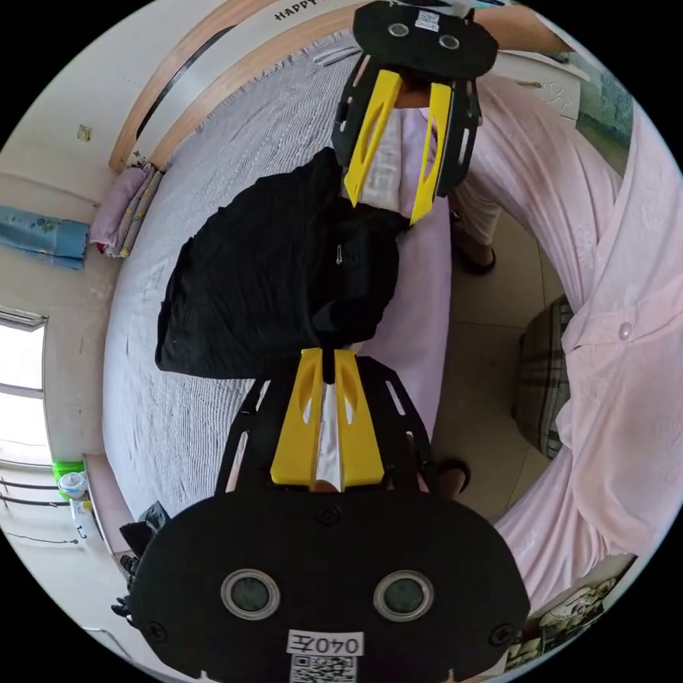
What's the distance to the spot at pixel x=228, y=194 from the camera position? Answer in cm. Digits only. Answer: 42
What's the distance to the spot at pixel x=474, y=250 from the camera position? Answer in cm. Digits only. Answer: 59
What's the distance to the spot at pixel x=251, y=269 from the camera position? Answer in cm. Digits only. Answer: 29
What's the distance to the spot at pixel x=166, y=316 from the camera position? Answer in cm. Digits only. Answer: 42
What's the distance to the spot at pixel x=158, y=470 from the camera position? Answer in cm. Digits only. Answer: 45
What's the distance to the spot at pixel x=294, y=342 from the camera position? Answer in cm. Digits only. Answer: 24
